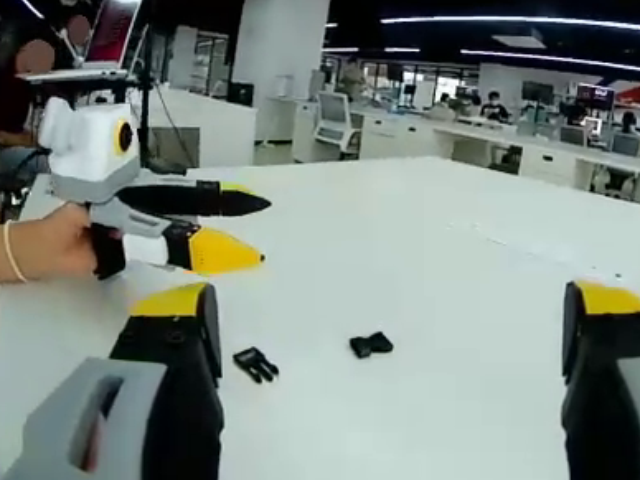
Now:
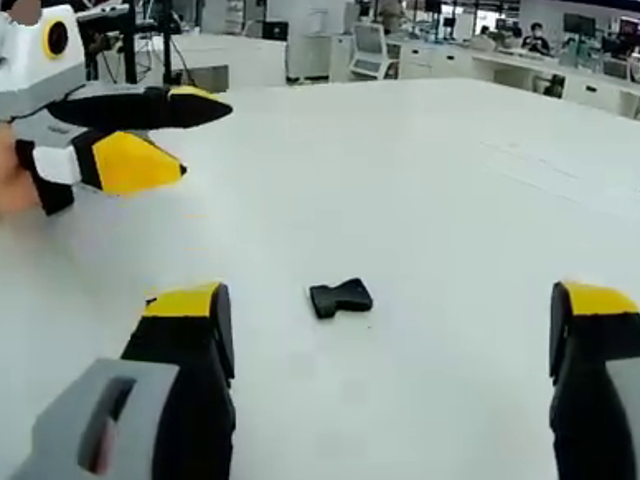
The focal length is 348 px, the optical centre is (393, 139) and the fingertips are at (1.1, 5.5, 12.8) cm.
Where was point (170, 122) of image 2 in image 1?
[219, 212]
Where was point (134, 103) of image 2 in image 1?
[188, 194]
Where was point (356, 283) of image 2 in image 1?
[380, 335]
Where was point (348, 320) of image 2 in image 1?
[377, 360]
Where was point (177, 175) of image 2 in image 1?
[255, 261]
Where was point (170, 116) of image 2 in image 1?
[219, 206]
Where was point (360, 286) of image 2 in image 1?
[382, 336]
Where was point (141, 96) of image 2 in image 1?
[194, 189]
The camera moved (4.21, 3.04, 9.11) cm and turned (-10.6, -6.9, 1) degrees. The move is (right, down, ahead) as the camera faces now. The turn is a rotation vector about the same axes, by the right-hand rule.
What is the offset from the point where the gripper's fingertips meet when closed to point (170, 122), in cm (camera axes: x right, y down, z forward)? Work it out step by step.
Match in image 1: (219, 212)
Lens distortion: too large to triangulate
Estimated depth ≈ 20.8 cm
Right of the camera ≈ -15.6 cm
Down from the camera ≈ -1.2 cm
Offset = (right, down, depth) - fingertips = (-15.6, -1.2, 20.8) - (1.1, 5.5, 12.8) = (-16.7, -6.7, 8.0) cm
Is that point where the fingertips would close? no
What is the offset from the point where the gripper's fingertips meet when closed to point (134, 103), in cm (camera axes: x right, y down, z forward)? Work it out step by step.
Match in image 1: (188, 194)
Lens distortion: too large to triangulate
Estimated depth ≈ 19.3 cm
Right of the camera ≈ -18.1 cm
Down from the camera ≈ -2.5 cm
Offset = (right, down, depth) - fingertips = (-18.1, -2.5, 19.3) - (1.1, 5.5, 12.8) = (-19.2, -8.0, 6.5) cm
Is that point where the fingertips would close? no
